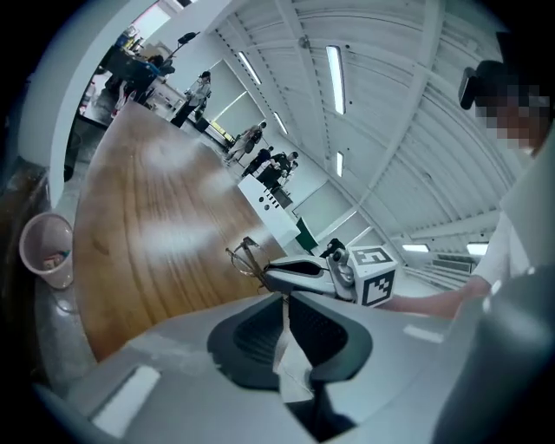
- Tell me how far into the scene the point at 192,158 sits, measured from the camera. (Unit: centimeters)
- 42.9cm
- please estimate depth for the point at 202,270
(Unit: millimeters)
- 198mm
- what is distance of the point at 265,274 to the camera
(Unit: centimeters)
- 18.3cm
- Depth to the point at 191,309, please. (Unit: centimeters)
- 13.9cm
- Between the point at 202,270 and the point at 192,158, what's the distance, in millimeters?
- 470mm
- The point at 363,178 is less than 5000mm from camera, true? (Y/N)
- Y
